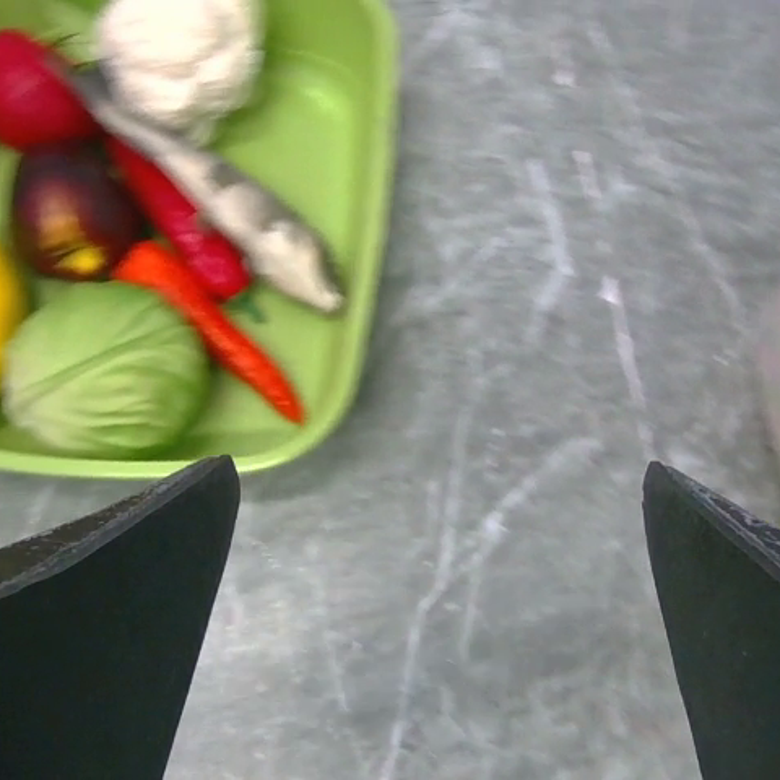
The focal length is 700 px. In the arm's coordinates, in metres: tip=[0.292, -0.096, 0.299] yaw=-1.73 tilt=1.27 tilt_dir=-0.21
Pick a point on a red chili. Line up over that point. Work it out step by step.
Red chili: pixel (213, 259)
Where the gripper would land: (378, 603)
Error right in the image ≈ -0.114 m
Error up in the image ≈ 0.196 m
Image right, in the arm's axes = (cos(yaw), sin(yaw)) = (cos(-1.73), sin(-1.73)) = (-0.159, -0.987)
Image up, in the arm's axes = (-sin(yaw), cos(yaw)) = (0.987, -0.159)
Move = error right * image right + error up * image up = -0.114 * (-0.159, -0.987) + 0.196 * (0.987, -0.159) = (0.212, 0.081) m
Goal = tip + move = (0.292, -0.096) + (0.212, 0.081) = (0.504, -0.015) m
Distance to move = sqrt(0.212^2 + 0.081^2) = 0.227 m
Lined up before the move (within 0.02 m)? 0.227 >= 0.02, so no
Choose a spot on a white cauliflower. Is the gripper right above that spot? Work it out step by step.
White cauliflower: pixel (179, 47)
Where the gripper would land: (378, 603)
Error right in the image ≈ -0.144 m
Error up in the image ≈ 0.315 m
Image right, in the arm's axes = (cos(yaw), sin(yaw)) = (cos(-1.73), sin(-1.73)) = (-0.159, -0.987)
Image up, in the arm's axes = (-sin(yaw), cos(yaw)) = (0.987, -0.159)
Move = error right * image right + error up * image up = -0.144 * (-0.159, -0.987) + 0.315 * (0.987, -0.159) = (0.334, 0.092) m
Goal = tip + move = (0.292, -0.096) + (0.334, 0.092) = (0.626, -0.004) m
Distance to move = sqrt(0.334^2 + 0.092^2) = 0.346 m
Lined up (within 0.02 m)? 0.346 >= 0.02, so no
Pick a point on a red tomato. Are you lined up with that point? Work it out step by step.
Red tomato: pixel (26, 109)
Where the gripper would land: (378, 603)
Error right in the image ≈ -0.225 m
Error up in the image ≈ 0.267 m
Image right, in the arm's axes = (cos(yaw), sin(yaw)) = (cos(-1.73), sin(-1.73)) = (-0.159, -0.987)
Image up, in the arm's axes = (-sin(yaw), cos(yaw)) = (0.987, -0.159)
Move = error right * image right + error up * image up = -0.225 * (-0.159, -0.987) + 0.267 * (0.987, -0.159) = (0.299, 0.180) m
Goal = tip + move = (0.292, -0.096) + (0.299, 0.180) = (0.591, 0.084) m
Distance to move = sqrt(0.299^2 + 0.180^2) = 0.349 m
Lined up (within 0.02 m)? 0.349 >= 0.02, so no
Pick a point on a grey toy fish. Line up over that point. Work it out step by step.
Grey toy fish: pixel (242, 210)
Where the gripper would land: (378, 603)
Error right in the image ≈ -0.096 m
Error up in the image ≈ 0.217 m
Image right, in the arm's axes = (cos(yaw), sin(yaw)) = (cos(-1.73), sin(-1.73)) = (-0.159, -0.987)
Image up, in the arm's axes = (-sin(yaw), cos(yaw)) = (0.987, -0.159)
Move = error right * image right + error up * image up = -0.096 * (-0.159, -0.987) + 0.217 * (0.987, -0.159) = (0.229, 0.060) m
Goal = tip + move = (0.292, -0.096) + (0.229, 0.060) = (0.521, -0.036) m
Distance to move = sqrt(0.229^2 + 0.060^2) = 0.237 m
Lined up before the move (within 0.02 m)? 0.237 >= 0.02, so no
